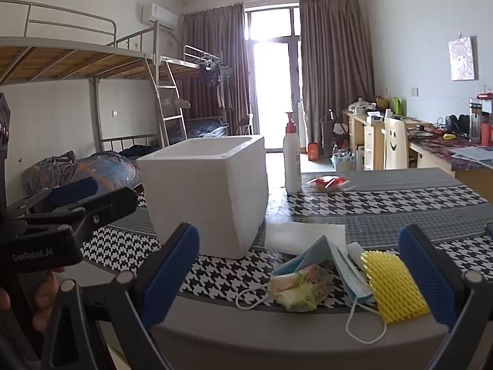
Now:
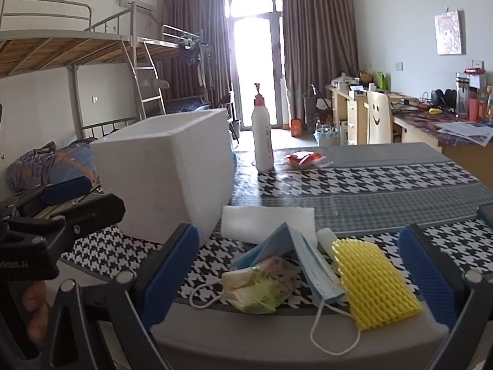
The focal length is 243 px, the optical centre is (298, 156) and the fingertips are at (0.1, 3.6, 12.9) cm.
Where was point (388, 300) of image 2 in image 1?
[409, 298]
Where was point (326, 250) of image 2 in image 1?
[355, 260]
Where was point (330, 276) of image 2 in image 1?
[360, 280]
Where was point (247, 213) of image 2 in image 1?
[288, 228]
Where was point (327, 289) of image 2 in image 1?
[359, 290]
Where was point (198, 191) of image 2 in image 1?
[244, 209]
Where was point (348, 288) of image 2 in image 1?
[376, 289]
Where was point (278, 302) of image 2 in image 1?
[317, 302]
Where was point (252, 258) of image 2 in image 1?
[295, 266]
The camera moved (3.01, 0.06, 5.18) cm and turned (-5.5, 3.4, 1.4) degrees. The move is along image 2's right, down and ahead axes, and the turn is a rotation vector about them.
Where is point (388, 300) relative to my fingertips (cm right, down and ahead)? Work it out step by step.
In image 1: (409, 298)
Lens distortion: too large to triangulate
Depth by eye: about 18.8 cm
Right of the camera: about 8.5 cm
Down from the camera: about 13.7 cm
Offset = (right, down, depth) - fingertips = (8.5, 13.7, 18.8) - (0.1, 3.6, 12.9) = (8.4, 10.1, 5.9) cm
Between the fingers? no
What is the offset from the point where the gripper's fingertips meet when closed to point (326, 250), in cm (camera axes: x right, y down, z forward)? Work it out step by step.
In image 1: (355, 260)
Lens distortion: too large to triangulate
Depth by eye: about 27.6 cm
Right of the camera: about 3.4 cm
Down from the camera: about 11.4 cm
Offset = (right, down, depth) - fingertips = (3.4, 11.4, 27.6) - (0.1, 3.6, 12.9) = (3.3, 7.8, 14.7) cm
Between the fingers? no
